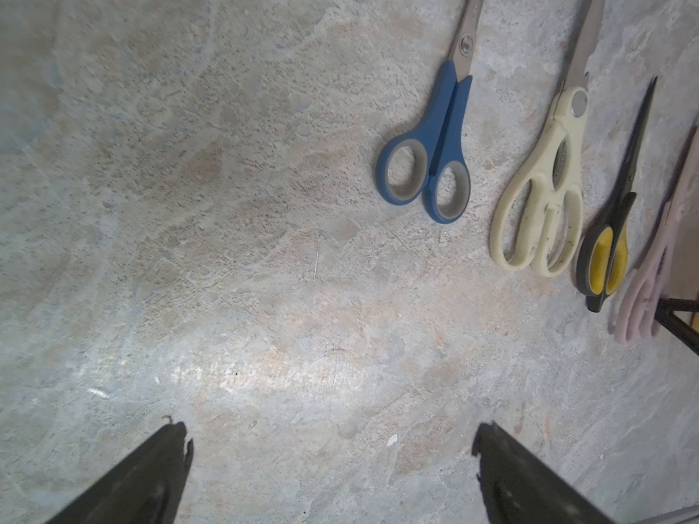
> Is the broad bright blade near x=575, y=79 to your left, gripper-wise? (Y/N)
N
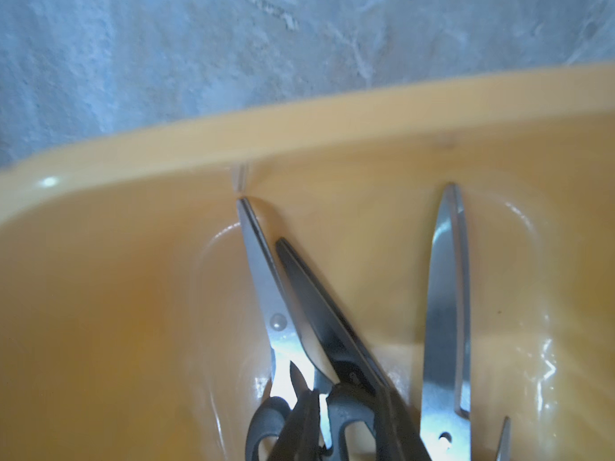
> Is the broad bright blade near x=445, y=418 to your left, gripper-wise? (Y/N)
N
